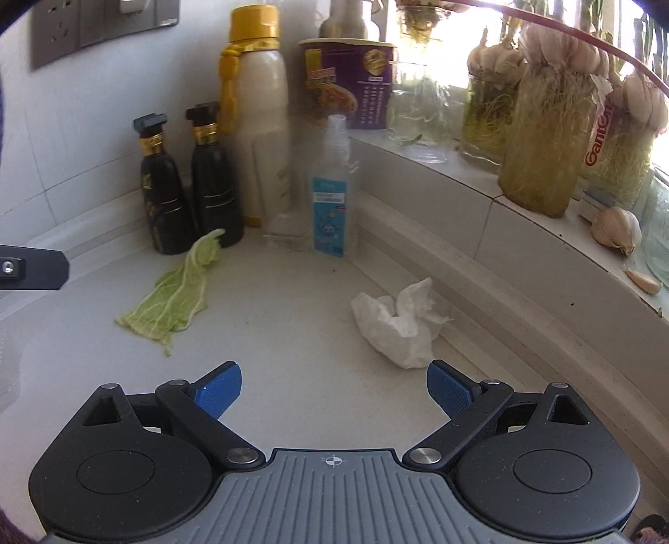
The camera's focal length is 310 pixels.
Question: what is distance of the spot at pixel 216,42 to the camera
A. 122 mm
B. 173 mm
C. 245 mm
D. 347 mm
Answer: C. 245 mm

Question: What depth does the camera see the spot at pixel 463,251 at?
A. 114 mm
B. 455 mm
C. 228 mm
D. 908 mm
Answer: C. 228 mm

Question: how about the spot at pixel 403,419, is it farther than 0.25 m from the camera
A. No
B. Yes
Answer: A. No

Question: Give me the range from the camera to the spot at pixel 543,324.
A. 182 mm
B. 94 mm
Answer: A. 182 mm

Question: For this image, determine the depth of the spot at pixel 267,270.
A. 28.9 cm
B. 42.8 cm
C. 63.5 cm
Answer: A. 28.9 cm

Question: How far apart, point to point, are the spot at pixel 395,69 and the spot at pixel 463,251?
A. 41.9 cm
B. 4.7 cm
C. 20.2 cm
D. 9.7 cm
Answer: C. 20.2 cm

